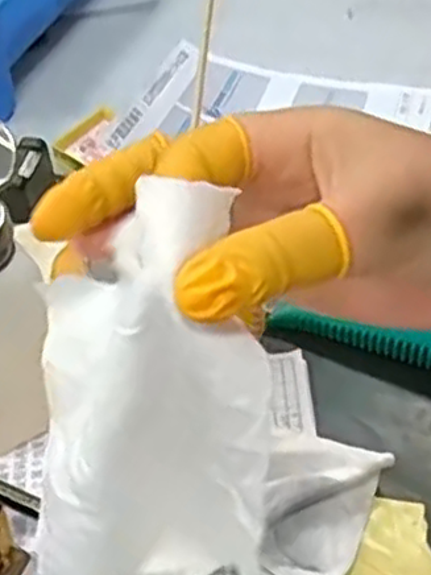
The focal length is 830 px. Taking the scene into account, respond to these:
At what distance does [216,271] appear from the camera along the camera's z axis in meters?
0.215

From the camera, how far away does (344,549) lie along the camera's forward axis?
36.5cm

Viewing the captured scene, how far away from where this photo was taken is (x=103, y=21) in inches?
29.67

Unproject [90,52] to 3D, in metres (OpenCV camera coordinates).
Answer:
(-0.109, -0.202, 0.730)

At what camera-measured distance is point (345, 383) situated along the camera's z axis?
433mm

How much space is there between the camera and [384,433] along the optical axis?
1.373ft

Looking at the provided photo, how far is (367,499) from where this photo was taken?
0.385m

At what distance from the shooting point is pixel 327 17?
0.733 meters

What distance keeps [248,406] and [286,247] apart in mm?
46

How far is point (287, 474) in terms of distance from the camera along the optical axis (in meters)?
0.380

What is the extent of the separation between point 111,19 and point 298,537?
538mm

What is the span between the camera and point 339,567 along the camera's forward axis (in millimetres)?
357

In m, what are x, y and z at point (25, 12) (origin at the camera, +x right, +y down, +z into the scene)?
(-0.144, -0.207, 0.640)

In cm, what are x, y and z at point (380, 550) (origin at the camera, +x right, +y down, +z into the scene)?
(7.5, 12.0, 37.1)
